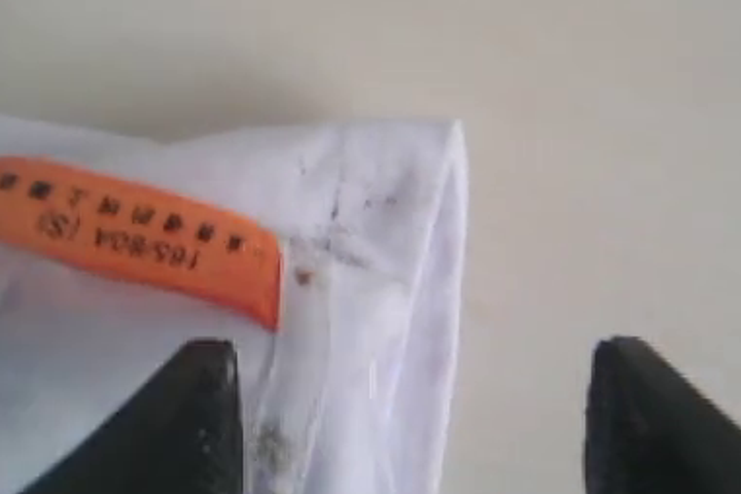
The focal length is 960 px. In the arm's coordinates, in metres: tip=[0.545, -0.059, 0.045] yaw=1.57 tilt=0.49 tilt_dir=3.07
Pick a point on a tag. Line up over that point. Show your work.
Tag: pixel (123, 236)
Going straight down, the gripper lands at: (398, 365)
Offset right in the image ≈ -0.046 m
Offset up in the image ≈ 0.022 m
Image right, in the arm's axes = (cos(yaw), sin(yaw)) = (cos(1.57), sin(1.57)) = (0.001, 1.000)
Image up, in the arm's axes = (-sin(yaw), cos(yaw)) = (-1.000, 0.001)
Move = offset right * image right + offset up * image up = -0.046 * (0.001, 1.000) + 0.022 * (-1.000, 0.001) = (-0.022, -0.046) m
Goal = tip + move = (0.545, -0.059) + (-0.022, -0.046) = (0.523, -0.105) m
Distance to move = sqrt((-0.022)^2 + (-0.046)^2) = 0.051 m
Lined up before moving (within 0.02 m)? 0.051 >= 0.02, so no
